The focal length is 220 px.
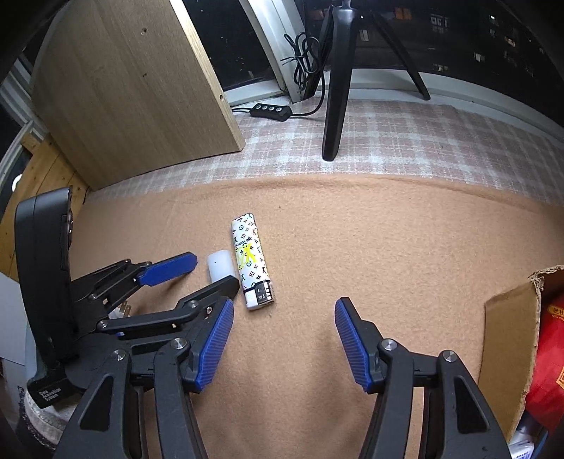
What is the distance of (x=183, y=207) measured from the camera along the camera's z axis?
0.24 meters

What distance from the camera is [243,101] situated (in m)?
0.30

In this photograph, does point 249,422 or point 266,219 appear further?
point 266,219

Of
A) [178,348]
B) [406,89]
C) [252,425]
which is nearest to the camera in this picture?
[178,348]

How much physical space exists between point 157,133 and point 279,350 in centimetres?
31.4

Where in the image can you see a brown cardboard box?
[511, 335]

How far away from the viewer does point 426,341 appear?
11.3cm

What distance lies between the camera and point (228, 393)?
141 millimetres

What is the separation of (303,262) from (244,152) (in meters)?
0.17

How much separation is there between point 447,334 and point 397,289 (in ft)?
0.17

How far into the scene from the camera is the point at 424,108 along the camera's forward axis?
19.4 cm

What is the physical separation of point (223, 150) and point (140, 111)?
14.4 centimetres

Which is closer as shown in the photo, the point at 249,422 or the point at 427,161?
the point at 249,422

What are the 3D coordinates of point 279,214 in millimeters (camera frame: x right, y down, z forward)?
(-4, -27, 191)

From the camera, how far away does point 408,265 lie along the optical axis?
138 millimetres

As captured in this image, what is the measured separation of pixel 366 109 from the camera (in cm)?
22.0

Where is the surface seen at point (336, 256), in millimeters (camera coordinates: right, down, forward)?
(40, 8, 160)

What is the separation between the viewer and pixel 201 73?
164 mm
